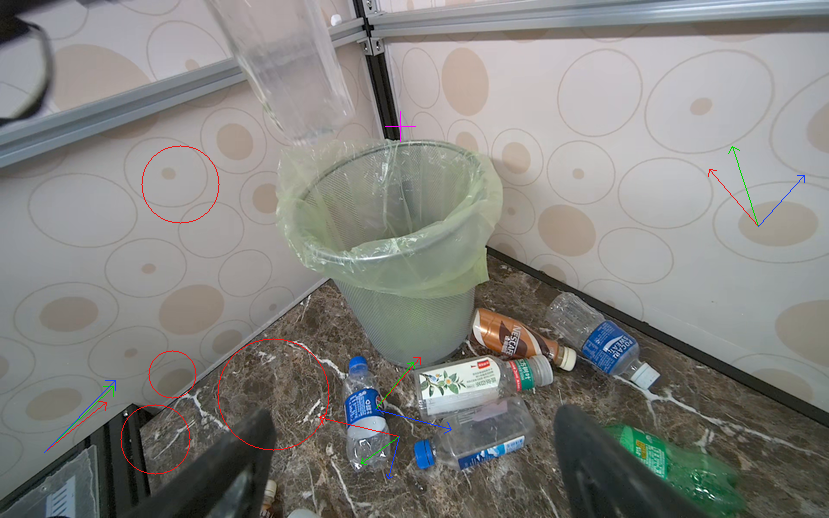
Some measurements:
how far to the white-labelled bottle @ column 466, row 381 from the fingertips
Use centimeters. 35.8 cm
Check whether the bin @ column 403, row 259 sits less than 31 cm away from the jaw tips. yes
